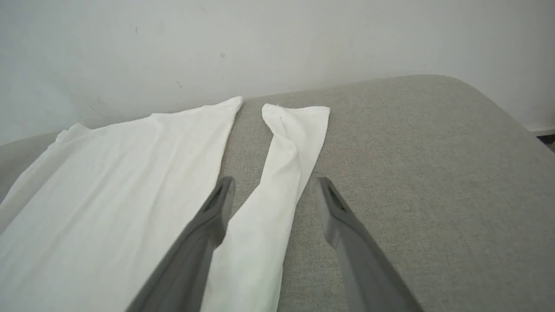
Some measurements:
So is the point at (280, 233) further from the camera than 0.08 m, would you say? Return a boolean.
True
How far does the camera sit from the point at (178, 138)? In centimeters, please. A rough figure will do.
32 cm
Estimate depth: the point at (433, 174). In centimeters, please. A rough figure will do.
22 cm
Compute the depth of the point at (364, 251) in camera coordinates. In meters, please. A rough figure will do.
0.07 m
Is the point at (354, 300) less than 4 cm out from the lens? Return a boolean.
False
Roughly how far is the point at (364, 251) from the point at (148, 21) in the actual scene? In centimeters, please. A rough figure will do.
53 cm
